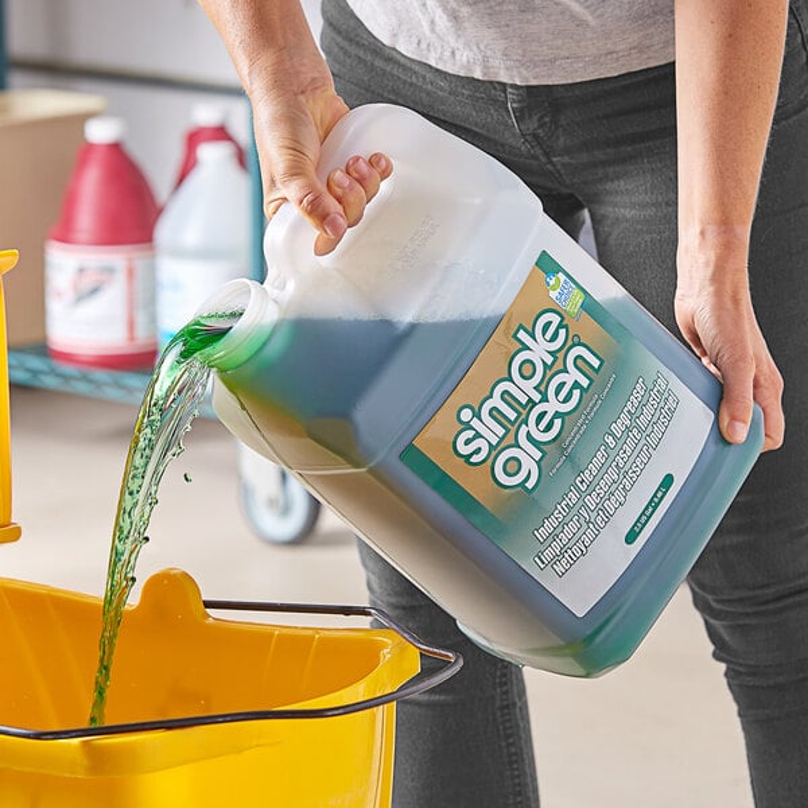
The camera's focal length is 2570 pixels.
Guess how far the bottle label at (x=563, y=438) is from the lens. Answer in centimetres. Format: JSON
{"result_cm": 161.0}

